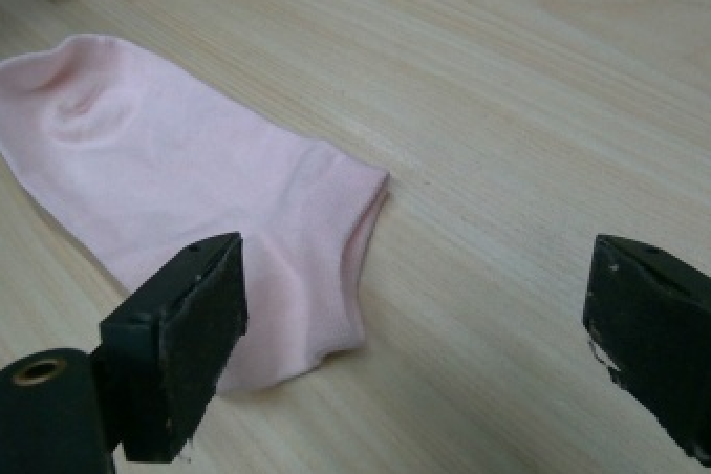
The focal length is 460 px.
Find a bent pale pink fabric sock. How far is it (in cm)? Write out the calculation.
Position in the image: (154, 164)
Endpoints: (110, 270), (265, 120)
Size in the image = sqrt((265 - 110)^2 + (270 - 120)^2) = 216 px
True size ≈ 8.0 cm
Distance = focal length * true size / size in the image = 460 * 8.0 / 216 = 17.0 cm
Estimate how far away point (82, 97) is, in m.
0.195
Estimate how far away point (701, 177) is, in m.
0.142
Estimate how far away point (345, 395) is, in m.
0.134
